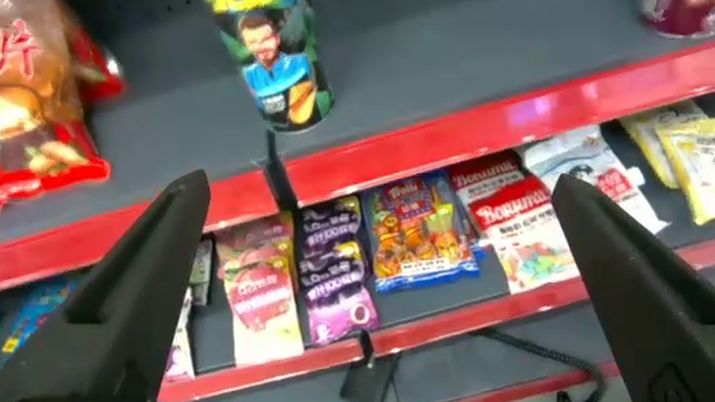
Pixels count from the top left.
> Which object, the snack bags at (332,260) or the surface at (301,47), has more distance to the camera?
the snack bags at (332,260)
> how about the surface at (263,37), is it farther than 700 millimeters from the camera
no
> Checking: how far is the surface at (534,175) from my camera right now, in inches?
~29.6 inches
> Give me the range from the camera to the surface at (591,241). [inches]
~4.3 inches
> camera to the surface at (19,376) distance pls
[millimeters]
~66 millimeters
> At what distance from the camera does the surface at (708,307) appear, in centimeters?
~8.2 centimeters
